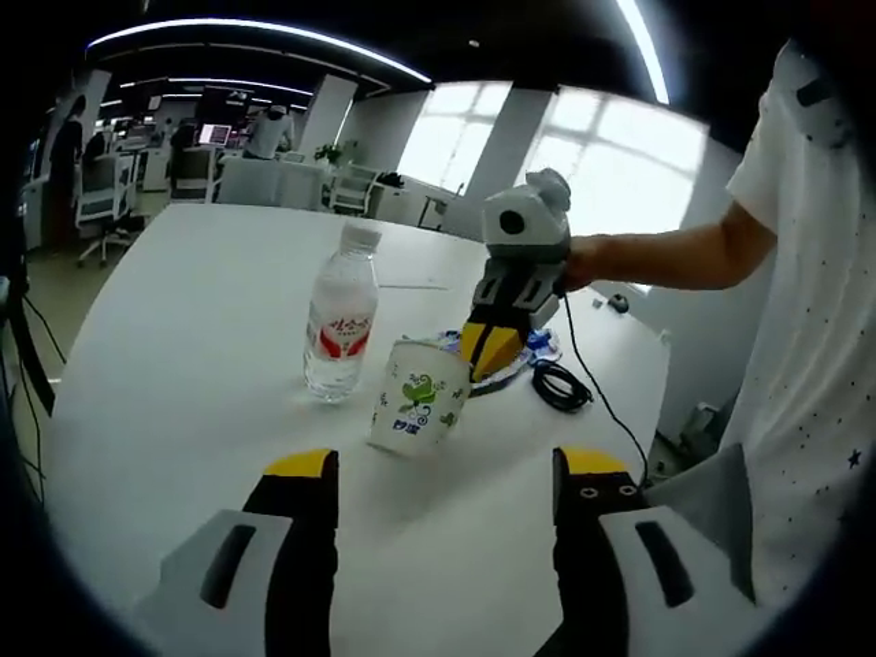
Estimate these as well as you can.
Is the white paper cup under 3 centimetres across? no
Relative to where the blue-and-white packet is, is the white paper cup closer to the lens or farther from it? closer
